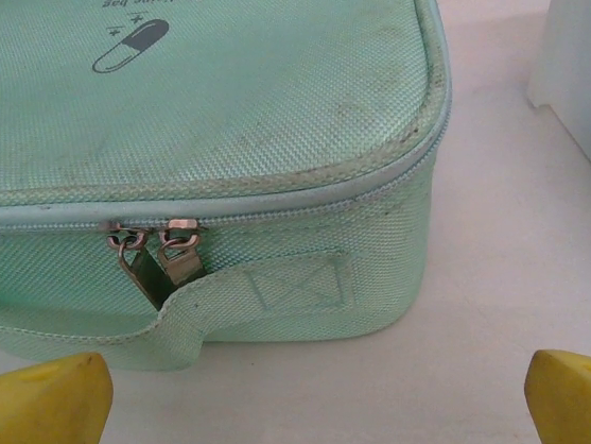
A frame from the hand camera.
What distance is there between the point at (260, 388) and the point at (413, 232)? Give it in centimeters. Around 8.3 cm, point to point.
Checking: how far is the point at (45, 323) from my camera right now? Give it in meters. It's roughly 0.157 m from the lens.
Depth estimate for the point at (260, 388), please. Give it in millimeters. That's 159 mm.
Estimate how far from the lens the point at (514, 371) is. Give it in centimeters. 14.5 cm from the camera.
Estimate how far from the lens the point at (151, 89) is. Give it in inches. The depth is 5.7 in.
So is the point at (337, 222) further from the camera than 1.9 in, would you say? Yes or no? yes
